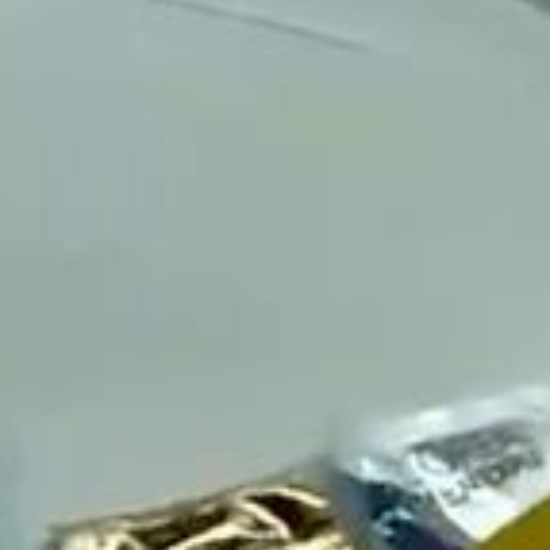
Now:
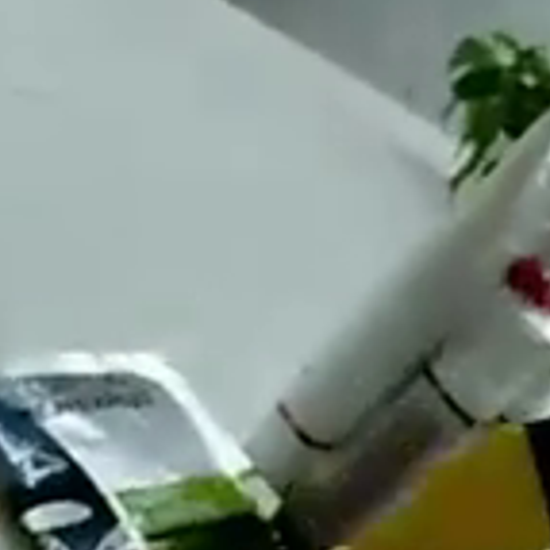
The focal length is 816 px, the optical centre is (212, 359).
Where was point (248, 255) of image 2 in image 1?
out of view
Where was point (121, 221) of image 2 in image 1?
[439, 212]
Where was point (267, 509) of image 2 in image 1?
out of view
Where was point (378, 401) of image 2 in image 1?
out of view
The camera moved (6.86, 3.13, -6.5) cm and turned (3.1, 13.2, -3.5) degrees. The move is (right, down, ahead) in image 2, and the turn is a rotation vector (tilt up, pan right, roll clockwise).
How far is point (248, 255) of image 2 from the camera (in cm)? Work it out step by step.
Same point in image 1: out of view, so can't triangulate
Depth: about 49.0 cm
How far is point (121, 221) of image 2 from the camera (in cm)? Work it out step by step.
Same point in image 1: (439, 212)
Lens distortion: too large to triangulate
Depth: about 42.1 cm
